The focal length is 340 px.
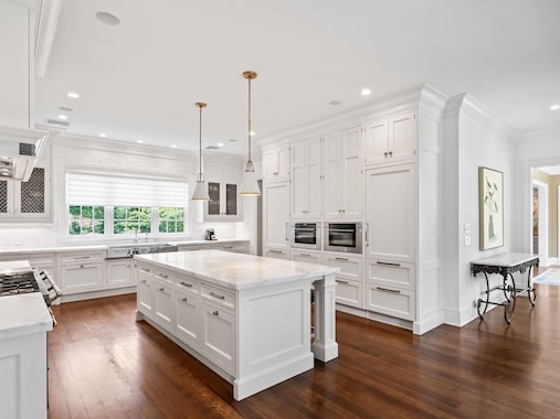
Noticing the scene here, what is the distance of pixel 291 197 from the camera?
211 inches

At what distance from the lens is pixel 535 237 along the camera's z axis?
27.9 feet

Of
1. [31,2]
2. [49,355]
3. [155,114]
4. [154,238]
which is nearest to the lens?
[31,2]

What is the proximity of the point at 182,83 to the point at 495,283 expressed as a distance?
193 inches

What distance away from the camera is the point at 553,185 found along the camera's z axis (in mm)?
8730

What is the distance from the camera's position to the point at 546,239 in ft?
27.9

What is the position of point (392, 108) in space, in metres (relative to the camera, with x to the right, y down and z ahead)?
(1.33, -1.18, 3.94)

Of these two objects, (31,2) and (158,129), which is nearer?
(31,2)

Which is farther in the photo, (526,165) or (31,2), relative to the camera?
(526,165)

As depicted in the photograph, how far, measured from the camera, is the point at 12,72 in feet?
7.15

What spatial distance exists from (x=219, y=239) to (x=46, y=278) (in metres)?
5.00

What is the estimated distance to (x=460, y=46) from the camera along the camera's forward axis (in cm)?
272

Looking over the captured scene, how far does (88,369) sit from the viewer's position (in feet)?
9.91

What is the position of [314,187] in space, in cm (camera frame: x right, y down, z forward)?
(51, -31, 495)

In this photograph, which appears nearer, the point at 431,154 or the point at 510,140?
the point at 431,154

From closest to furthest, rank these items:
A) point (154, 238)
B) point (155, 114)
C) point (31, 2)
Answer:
1. point (31, 2)
2. point (155, 114)
3. point (154, 238)

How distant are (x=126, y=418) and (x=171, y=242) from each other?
4723mm

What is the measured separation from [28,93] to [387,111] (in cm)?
335

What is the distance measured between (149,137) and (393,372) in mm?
5202

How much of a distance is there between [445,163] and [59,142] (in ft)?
19.2

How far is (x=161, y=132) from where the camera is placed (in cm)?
571

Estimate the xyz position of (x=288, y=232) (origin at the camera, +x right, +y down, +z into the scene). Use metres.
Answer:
(0.15, 0.36, 5.37)

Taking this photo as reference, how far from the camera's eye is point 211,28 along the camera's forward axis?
2593mm
